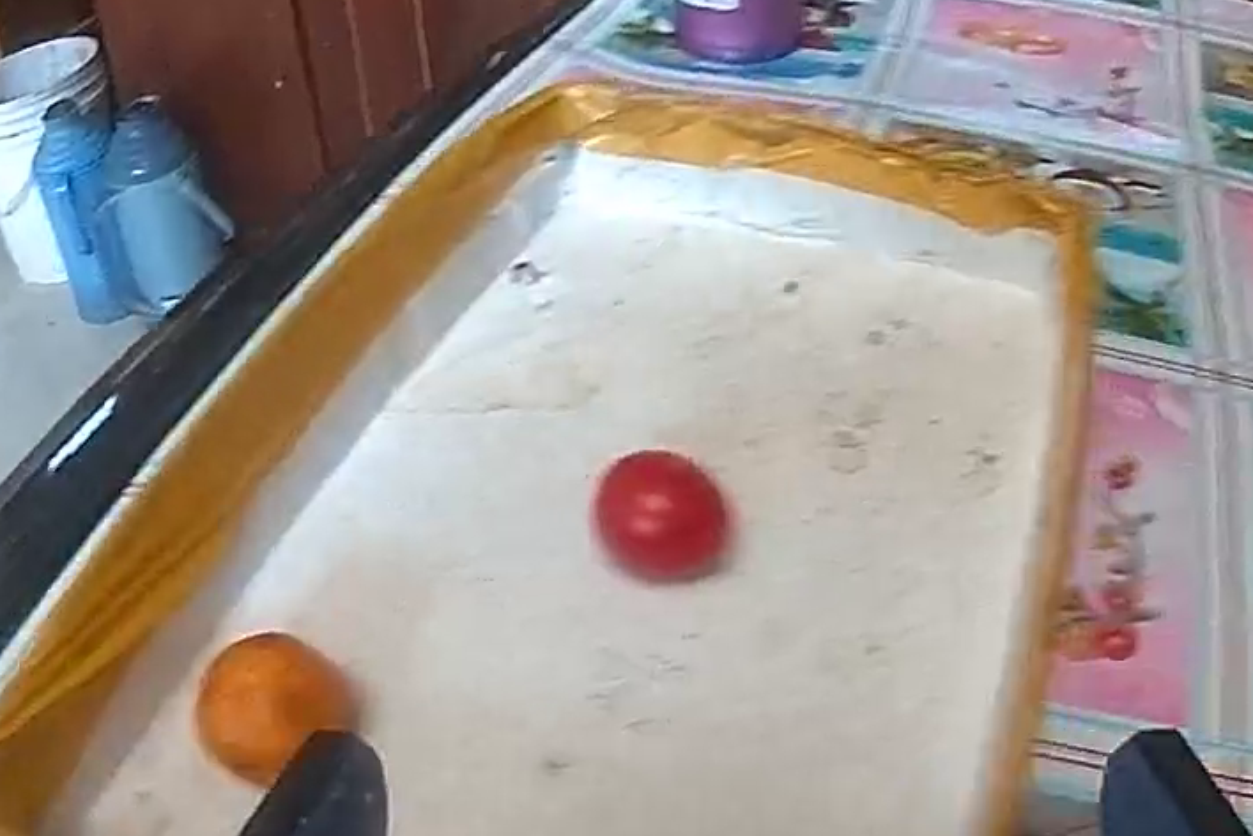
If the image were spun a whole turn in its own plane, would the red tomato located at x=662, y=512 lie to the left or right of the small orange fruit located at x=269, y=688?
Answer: right
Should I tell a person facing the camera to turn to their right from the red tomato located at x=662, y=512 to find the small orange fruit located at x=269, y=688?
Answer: yes
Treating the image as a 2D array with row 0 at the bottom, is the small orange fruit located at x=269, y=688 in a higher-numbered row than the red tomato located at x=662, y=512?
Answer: no
